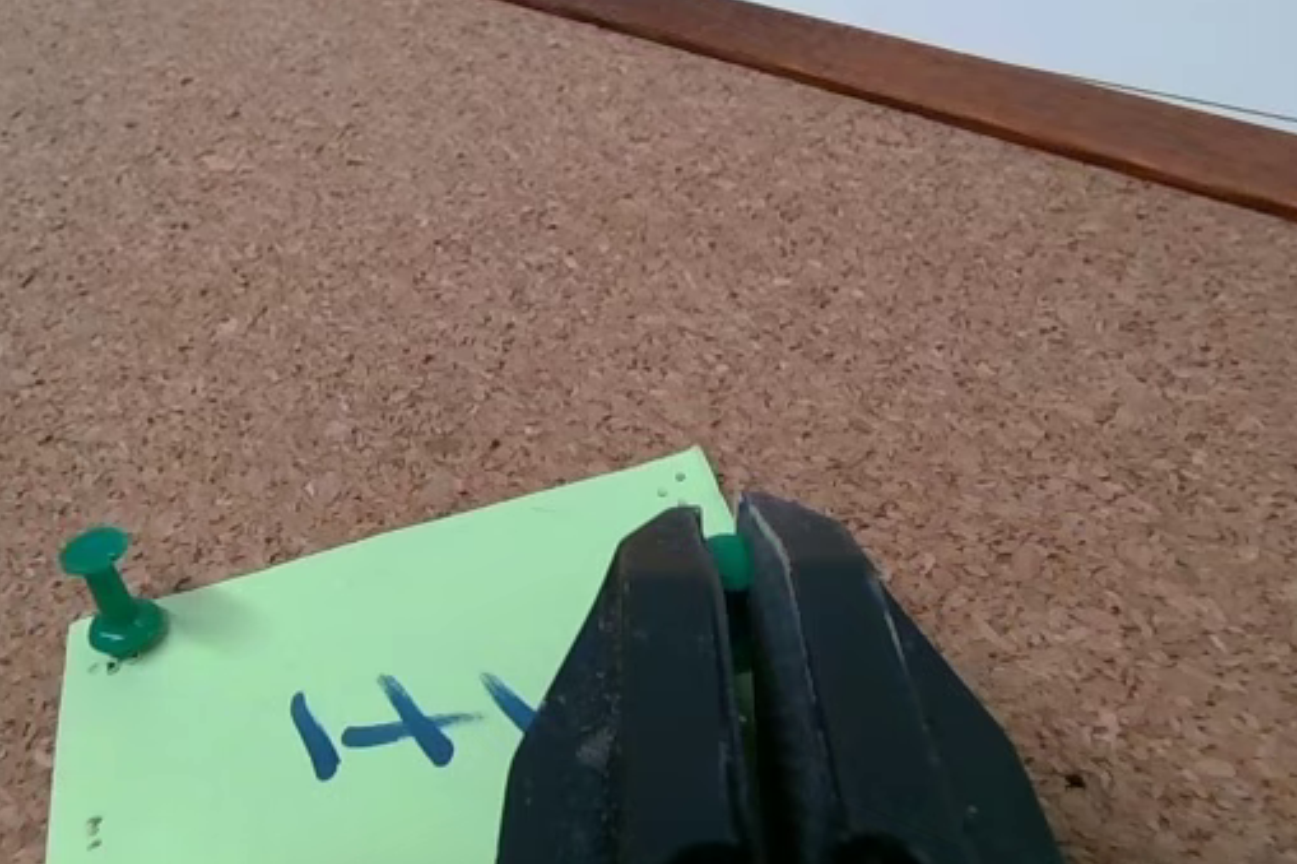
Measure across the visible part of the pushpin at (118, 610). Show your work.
Real span ≈ 1.5 cm
Endpoints: (81, 532), (140, 654)
Span in the image = √((140 - 81)² + (654 - 532)²) = 136 px
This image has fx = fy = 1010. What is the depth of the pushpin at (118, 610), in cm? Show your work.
Distance = focal length × real span / span in the image = 1010 × 1.5 / 136 = 11.1 cm
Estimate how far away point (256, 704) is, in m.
0.10
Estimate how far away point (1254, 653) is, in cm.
9.8
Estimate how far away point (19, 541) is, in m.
0.12
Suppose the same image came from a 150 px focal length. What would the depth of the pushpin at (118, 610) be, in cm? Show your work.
Distance = focal length × real span / span in the image = 150 × 1.5 / 136 = 1.7 cm
